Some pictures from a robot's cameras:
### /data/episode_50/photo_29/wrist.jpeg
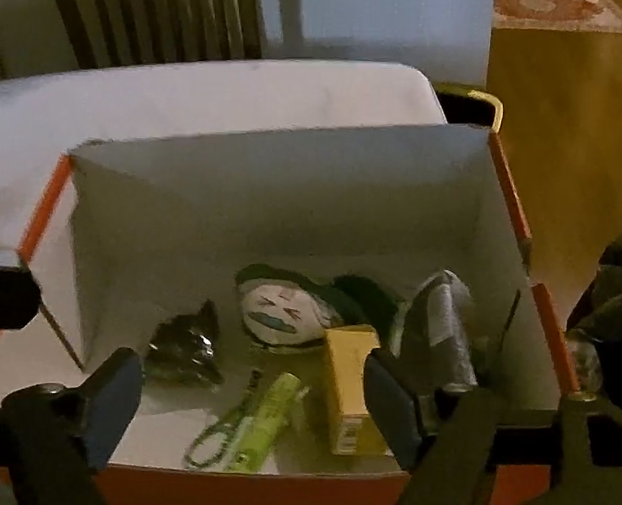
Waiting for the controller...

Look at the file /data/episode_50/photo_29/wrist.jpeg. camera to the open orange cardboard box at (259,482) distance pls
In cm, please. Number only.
19.1
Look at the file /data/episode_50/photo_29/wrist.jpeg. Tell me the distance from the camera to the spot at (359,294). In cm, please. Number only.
36.8
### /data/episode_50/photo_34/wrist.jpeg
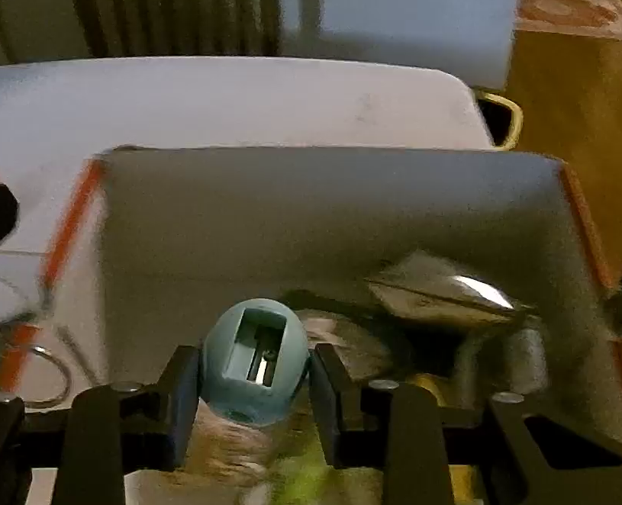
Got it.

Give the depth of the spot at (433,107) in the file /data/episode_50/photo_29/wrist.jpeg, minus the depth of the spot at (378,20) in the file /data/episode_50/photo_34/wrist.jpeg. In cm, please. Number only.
-67.8
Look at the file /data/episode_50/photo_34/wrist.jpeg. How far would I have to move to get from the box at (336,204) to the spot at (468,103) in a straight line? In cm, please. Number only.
25.3
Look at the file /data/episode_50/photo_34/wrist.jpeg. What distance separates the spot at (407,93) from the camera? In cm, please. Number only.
51.9
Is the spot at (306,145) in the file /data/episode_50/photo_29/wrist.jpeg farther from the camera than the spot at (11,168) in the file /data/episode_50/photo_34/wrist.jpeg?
no
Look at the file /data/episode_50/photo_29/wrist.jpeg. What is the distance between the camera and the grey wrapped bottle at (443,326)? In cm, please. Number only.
28.6
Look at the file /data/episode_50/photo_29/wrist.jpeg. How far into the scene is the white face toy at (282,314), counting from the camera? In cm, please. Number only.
32.5
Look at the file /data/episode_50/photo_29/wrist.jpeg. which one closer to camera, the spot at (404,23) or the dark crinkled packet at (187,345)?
dark crinkled packet at (187,345)
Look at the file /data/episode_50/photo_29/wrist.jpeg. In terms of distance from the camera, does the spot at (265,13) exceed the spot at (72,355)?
yes
